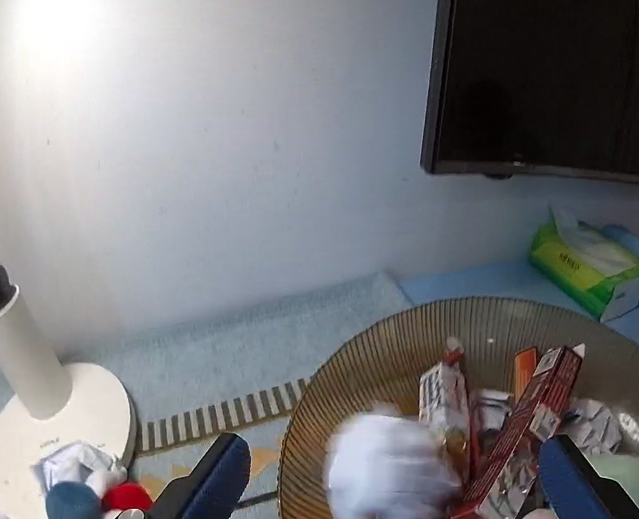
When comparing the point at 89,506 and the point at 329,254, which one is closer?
the point at 89,506

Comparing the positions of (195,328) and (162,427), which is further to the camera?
(195,328)

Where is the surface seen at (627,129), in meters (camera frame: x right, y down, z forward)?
(0.268, -0.137, 0.263)

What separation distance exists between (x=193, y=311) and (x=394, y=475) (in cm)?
26.7

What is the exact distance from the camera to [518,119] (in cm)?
23.6

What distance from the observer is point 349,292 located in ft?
1.27

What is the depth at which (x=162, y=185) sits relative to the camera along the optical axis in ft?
0.96

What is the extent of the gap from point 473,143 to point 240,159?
0.18 m

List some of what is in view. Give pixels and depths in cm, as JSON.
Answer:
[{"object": "large dark television", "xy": [605, 46], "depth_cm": 21.4}, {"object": "white desk lamp", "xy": [59, 415], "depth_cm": 24.7}]

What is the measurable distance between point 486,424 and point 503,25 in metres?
0.24

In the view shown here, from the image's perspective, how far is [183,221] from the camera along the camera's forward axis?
1.028 feet

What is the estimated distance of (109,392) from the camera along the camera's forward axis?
0.27 meters

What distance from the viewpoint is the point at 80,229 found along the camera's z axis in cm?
28.3

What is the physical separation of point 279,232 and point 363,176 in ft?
0.29

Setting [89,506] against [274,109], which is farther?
[274,109]

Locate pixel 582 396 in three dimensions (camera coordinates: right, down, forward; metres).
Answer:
(0.181, 0.090, 0.214)

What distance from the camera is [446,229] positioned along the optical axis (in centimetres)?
40.0

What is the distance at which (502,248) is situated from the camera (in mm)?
441
